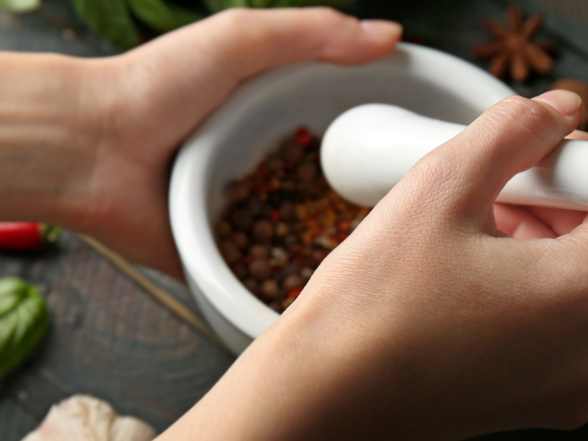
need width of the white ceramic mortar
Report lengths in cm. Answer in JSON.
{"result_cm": 11.2}

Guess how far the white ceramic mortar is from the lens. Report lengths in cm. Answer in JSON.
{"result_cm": 43.1}

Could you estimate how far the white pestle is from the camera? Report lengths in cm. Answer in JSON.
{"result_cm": 36.9}

